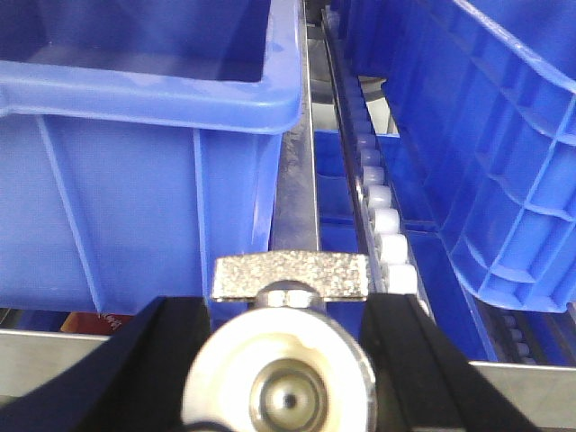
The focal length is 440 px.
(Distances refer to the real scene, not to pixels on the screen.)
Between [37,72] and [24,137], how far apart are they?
1.49 inches

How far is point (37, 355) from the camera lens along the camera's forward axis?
0.840 ft

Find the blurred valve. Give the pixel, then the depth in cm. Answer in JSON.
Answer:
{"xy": [283, 379], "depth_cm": 8.6}

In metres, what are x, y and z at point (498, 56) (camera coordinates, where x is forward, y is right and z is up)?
(0.305, 0.150, 0.096)

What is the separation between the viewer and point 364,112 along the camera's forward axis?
1.808 ft

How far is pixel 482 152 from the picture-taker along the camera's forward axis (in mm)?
320

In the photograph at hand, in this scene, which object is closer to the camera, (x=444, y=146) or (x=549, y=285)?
(x=549, y=285)

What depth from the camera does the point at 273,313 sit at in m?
0.091

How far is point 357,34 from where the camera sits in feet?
2.083

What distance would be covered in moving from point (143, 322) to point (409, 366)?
0.177 feet

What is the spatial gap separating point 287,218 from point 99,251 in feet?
0.479

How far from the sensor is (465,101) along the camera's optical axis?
0.352m

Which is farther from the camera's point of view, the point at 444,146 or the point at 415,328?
the point at 444,146

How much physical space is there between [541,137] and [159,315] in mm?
243

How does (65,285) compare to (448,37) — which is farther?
(448,37)

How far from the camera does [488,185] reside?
311 millimetres

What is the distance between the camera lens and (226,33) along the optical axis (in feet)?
1.944

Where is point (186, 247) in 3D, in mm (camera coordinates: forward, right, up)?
(242, -50, -28)
